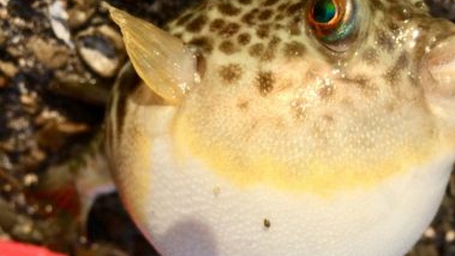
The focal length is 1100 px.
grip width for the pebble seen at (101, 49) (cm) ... 1.2
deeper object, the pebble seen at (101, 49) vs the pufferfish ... pebble
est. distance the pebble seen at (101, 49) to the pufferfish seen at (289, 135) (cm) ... 8.2
